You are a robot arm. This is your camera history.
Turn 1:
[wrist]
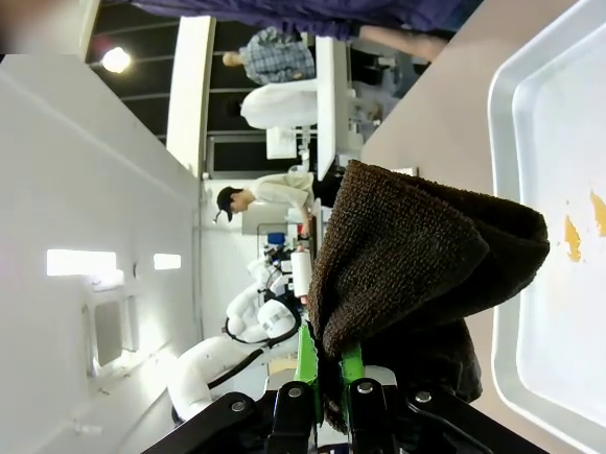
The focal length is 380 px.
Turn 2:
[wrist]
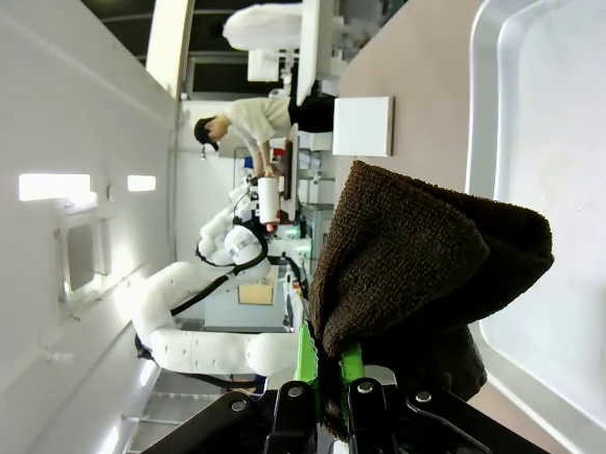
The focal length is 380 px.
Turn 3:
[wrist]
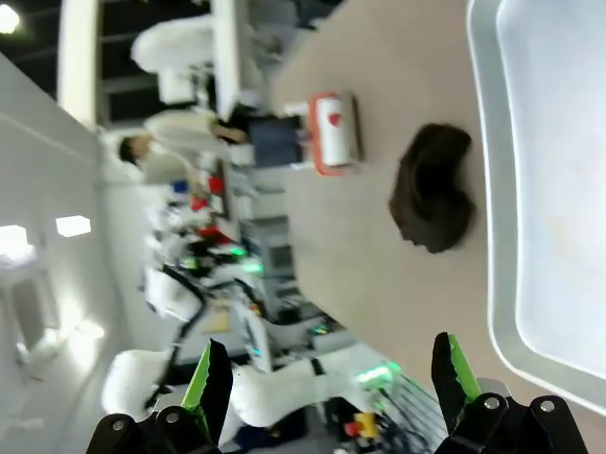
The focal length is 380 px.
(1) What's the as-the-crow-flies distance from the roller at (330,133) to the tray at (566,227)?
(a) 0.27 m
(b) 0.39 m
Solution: b
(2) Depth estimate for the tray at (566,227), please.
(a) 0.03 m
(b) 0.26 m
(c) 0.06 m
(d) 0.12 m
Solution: b
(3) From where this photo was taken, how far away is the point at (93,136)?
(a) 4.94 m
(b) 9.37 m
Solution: a
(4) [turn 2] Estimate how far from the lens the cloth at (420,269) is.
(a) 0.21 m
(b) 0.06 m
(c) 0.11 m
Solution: c
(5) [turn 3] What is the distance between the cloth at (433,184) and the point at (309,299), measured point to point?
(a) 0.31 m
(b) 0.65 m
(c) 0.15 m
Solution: b
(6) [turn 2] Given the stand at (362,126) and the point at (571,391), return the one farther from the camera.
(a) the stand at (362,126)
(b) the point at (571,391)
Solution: a
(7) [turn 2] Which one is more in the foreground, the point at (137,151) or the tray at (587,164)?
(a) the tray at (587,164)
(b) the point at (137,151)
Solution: a
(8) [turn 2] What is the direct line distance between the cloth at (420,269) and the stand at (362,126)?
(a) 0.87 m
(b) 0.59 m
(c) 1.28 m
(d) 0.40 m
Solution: b
